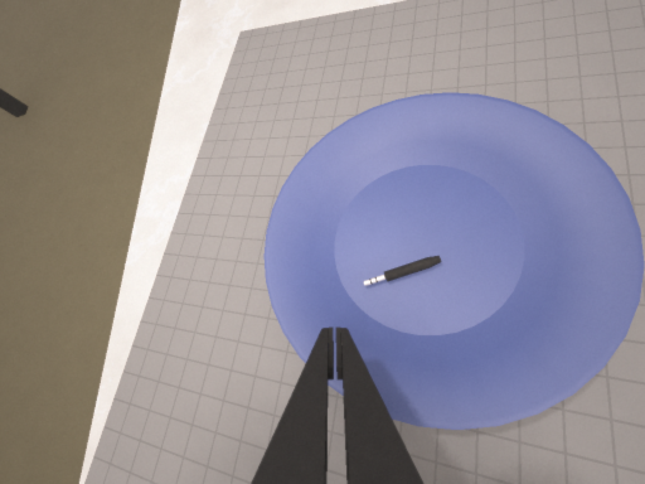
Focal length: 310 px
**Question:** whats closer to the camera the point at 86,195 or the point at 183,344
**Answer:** point at 183,344

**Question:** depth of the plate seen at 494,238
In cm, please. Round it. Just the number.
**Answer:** 18

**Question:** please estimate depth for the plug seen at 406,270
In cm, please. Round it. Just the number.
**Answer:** 18

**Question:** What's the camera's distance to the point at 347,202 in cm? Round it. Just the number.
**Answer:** 22

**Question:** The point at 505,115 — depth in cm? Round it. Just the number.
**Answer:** 19

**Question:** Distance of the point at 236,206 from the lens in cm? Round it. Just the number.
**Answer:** 25

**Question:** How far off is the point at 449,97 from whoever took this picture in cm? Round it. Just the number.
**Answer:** 20

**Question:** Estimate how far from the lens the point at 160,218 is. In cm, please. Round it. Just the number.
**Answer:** 28

